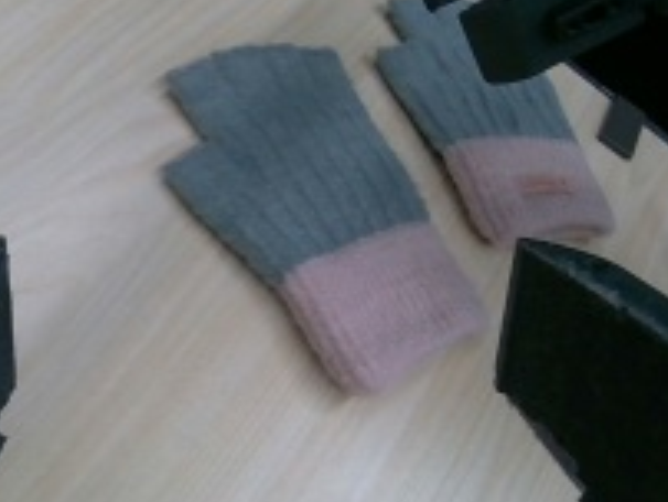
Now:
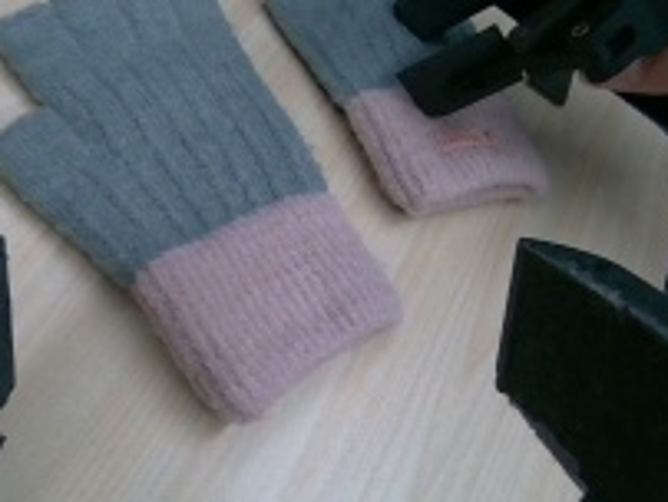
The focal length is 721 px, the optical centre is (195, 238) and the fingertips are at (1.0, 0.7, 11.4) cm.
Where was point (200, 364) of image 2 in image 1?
[334, 348]
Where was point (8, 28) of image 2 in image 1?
[181, 76]
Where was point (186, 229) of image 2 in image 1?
[322, 244]
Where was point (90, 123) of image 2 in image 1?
[246, 156]
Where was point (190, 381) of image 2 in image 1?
[323, 361]
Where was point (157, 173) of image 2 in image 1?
[297, 198]
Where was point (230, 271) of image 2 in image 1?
[355, 278]
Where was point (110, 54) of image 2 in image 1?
[259, 101]
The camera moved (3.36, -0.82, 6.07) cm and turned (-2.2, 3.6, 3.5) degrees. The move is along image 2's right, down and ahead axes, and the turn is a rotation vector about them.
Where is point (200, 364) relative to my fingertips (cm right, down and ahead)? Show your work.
In image 1: (334, 348)
Lens distortion: small
With the camera's turn undone = (334, 348) rotated by (2.2, -3.6, -3.5) degrees = (292, 312)
Shift in x = 292 − 200 = 92 px
Pixels from centre = 292 − 195 = 97 px
Depth = (focal length × move right − pixels from centre × move ahead) ÷ shift = (721 × 3.36 − 97 × 6.07) ÷ 92 = (2422.56 − 588.79) ÷ 92 = 1833.77 ÷ 92 = 19.9 cm
Right of the camera = (x − centre x) × depth ÷ focal length = (200 − 195) × 19.9 ÷ 721 = 0.1 cm
Down from the camera = (y − centre y) × depth ÷ focal length = (364 − 238) × 19.9 ÷ 721 = 3.5 cm
From the fingertips = (right, down, depth) − fingertips = (0.1, 3.5, 19.9) − (1.0, 0.7, 11.4) = (-0.9, 2.8, 8.5) cm
Is that point where the fingertips would close? no
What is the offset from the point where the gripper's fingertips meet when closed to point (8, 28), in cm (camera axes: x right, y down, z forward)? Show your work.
In image 1: (181, 76)
Lens distortion: small
With the camera's turn undone = (181, 76) rotated by (2.2, -3.6, -3.5) degrees = (124, 49)
Shift in x = 124 − 8 = 116 px
Pixels from centre = 124 − 195 = -71 px
Depth = (focal length × move right − pixels from centre × move ahead) ÷ shift = (721 × 3.36 − (-71) × 6.07) ÷ 116 = (2422.56 − (-430.97)) ÷ 116 = 2853.53 ÷ 116 = 24.6 cm
Right of the camera = (x − centre x) × depth ÷ focal length = (8 − 195) × 24.6 ÷ 721 = -6.4 cm
Down from the camera = (y − centre y) × depth ÷ focal length = (28 − 238) × 24.6 ÷ 721 = -7.2 cm
From the fingertips = (right, down, depth) − fingertips = (-6.4, -7.2, 24.6) − (1.0, 0.7, 11.4) = (-7.4, -7.9, 13.2) cm
Is that point where the fingertips would close? no
